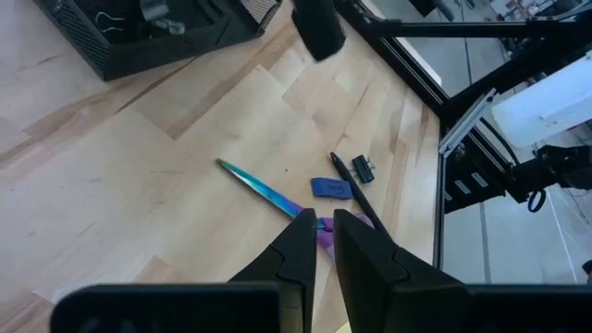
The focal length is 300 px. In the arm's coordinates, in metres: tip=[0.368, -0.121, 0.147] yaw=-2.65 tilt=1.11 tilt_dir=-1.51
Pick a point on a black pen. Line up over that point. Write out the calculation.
Black pen: pixel (342, 169)
Going straight down, the gripper lands at: (181, 288)
Offset right in the picture ≈ 0.147 m
Offset up in the picture ≈ 0.147 m
Picture right, in the arm's axes = (cos(yaw), sin(yaw)) = (cos(-2.65), sin(-2.65)) = (-0.882, -0.472)
Picture up, in the arm's axes = (-sin(yaw), cos(yaw)) = (0.472, -0.882)
Move = offset right × picture right + offset up × picture up = 0.147 × (-0.882, -0.472) + 0.147 × (0.472, -0.882) = (-0.060, -0.199) m
Target = tip + move = (0.368, -0.121) + (-0.060, -0.199) = (0.308, -0.320) m
Distance to move = √((-0.060)² + (-0.199)²) = 0.208 m
Lined up to begin with (within 0.02 m)? 0.208 ≥ 0.02, so no
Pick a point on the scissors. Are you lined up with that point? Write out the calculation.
Scissors: pixel (280, 202)
Going straight down, the gripper lands at: (181, 288)
Offset right in the picture ≈ 0.070 m
Offset up in the picture ≈ 0.084 m
Picture right, in the arm's axes = (cos(yaw), sin(yaw)) = (cos(-2.65), sin(-2.65)) = (-0.882, -0.472)
Picture up, in the arm's axes = (-sin(yaw), cos(yaw)) = (0.472, -0.882)
Move = offset right × picture right + offset up × picture up = 0.070 × (-0.882, -0.472) + 0.084 × (0.472, -0.882) = (-0.022, -0.107) m
Target = tip + move = (0.368, -0.121) + (-0.022, -0.107) = (0.346, -0.228) m
Distance to move = √((-0.022)² + (-0.107)²) = 0.109 m
Lined up (within 0.02 m)? 0.109 ≥ 0.02, so no
